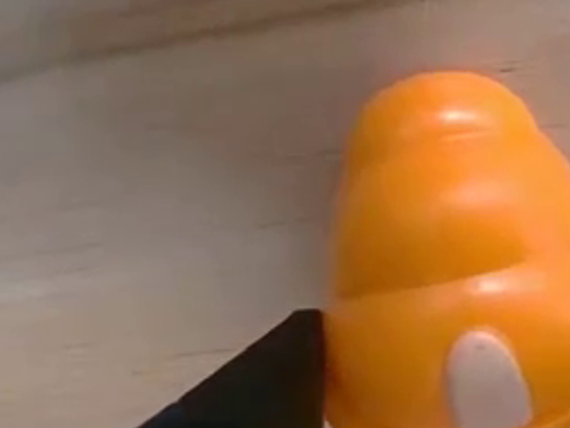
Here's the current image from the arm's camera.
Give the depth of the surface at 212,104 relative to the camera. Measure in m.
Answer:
0.105 metres.
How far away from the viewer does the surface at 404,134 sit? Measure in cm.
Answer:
I'd estimate 9.2 centimetres.
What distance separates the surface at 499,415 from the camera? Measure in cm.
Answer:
About 8.6 centimetres from the camera.
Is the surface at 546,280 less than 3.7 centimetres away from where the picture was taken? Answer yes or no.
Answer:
no
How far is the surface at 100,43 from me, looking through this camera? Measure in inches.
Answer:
It's about 4.0 inches away.
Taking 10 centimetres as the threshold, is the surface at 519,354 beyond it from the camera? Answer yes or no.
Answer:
no
